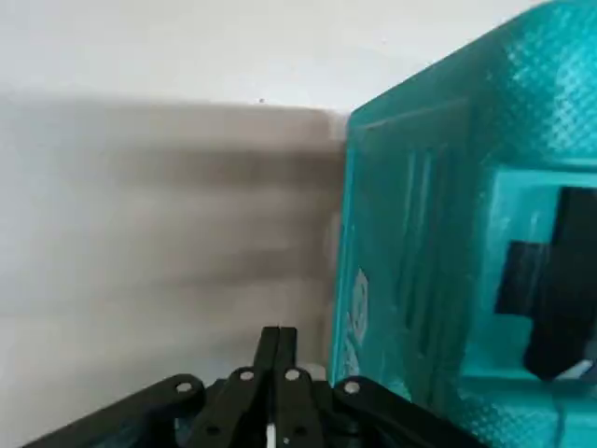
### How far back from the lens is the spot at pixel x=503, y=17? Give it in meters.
0.402m.

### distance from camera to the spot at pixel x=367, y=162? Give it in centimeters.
I'd say 25.1cm.

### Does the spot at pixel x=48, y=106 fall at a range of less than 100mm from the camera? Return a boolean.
False

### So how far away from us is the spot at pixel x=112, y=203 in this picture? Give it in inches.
It's 10.0in away.

